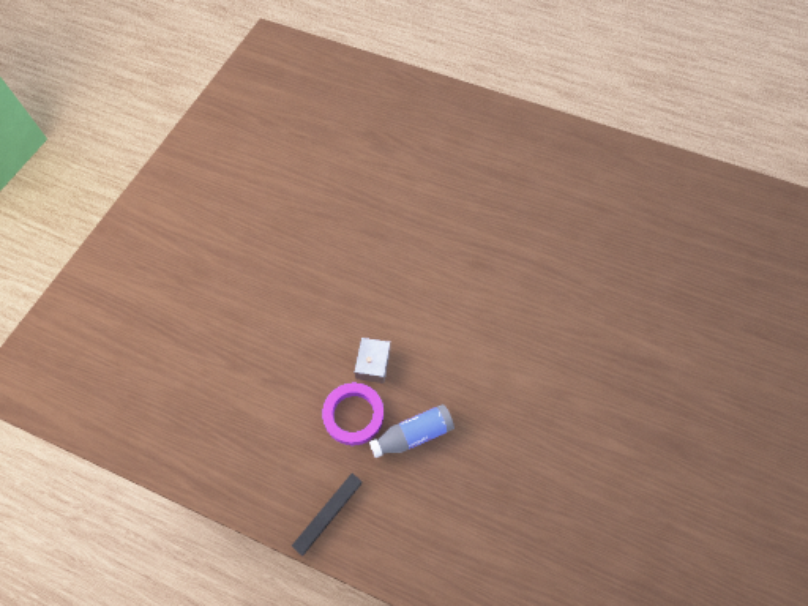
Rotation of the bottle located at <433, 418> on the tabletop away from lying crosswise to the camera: 24 deg
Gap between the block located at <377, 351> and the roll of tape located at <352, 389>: 15 millimeters
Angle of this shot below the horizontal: 63 deg
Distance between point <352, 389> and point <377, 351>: 85 millimeters
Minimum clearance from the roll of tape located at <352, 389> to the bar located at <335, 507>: 53 millimeters
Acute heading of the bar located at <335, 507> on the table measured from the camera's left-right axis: 51 deg
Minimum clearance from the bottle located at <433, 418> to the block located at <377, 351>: 89 millimeters
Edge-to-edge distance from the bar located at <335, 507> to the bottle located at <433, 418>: 46 millimeters
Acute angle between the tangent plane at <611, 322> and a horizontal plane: 0 deg
